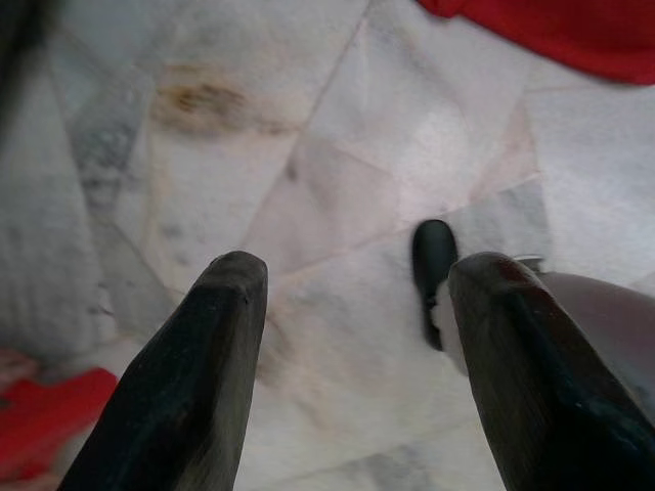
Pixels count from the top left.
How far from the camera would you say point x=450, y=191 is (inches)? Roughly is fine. ~24 inches.
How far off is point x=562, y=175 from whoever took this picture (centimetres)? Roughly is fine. ~60 centimetres.
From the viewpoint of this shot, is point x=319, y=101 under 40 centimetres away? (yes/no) No.
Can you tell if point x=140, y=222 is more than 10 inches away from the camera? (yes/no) Yes.
